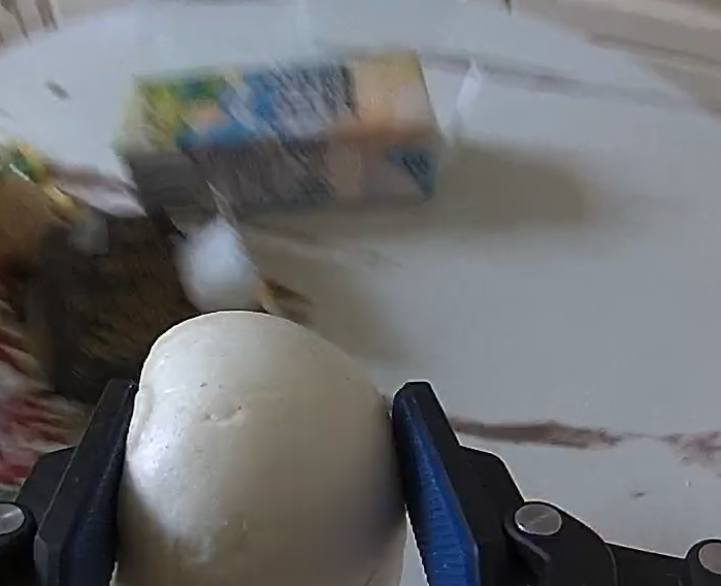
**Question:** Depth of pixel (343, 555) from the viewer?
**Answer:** 9.8 cm

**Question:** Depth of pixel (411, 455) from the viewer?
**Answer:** 10.6 cm

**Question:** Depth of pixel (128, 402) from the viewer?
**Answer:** 10.5 cm

